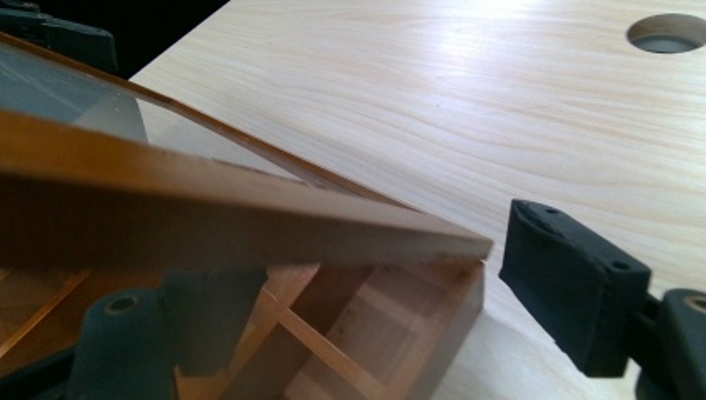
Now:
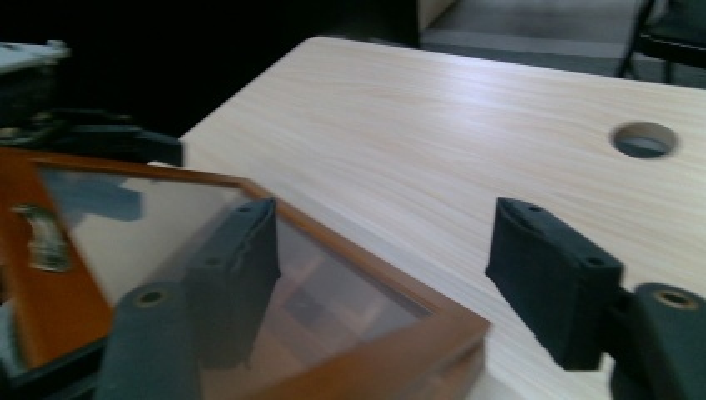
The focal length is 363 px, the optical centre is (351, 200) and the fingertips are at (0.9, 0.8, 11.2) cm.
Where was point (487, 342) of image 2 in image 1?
[485, 269]
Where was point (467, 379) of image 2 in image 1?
[460, 322]
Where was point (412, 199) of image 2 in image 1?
[388, 122]
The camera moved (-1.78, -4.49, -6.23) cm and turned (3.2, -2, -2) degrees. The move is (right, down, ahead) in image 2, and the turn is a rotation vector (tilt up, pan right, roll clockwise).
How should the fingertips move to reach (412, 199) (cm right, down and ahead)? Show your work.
Same point in image 1: (388, 122)
Lens distortion: small
Without the rotation = (388, 122) rotated by (-3.2, 2, 2) degrees = (403, 144)
Parallax in y = 144 − 199 = -55 px
Pixels from centre = 144 − 200 = -56 px
Depth = (focal length × move down − pixels from centre × move ahead) ÷ parallax = (363 × (-4.49) − (-56) × (-6.23)) ÷ (-55) = (-1629.87 − 348.88) ÷ (-55) = -1978.75 ÷ (-55) = 36.0 cm
Right of the camera = (x − centre x) × depth ÷ focal length = (412 − 351) × 36.0 ÷ 363 = 6.0 cm
Down from the camera = (y − centre y) × depth ÷ focal length = (199 − 200) × 36.0 ÷ 363 = -0.1 cm
From the fingertips = (right, down, depth) − fingertips = (6.0, -0.1, 36.0) − (0.9, 0.8, 11.2) = (5.1, -0.9, 24.8) cm
If I closed now, would that point be between the fingertips? no
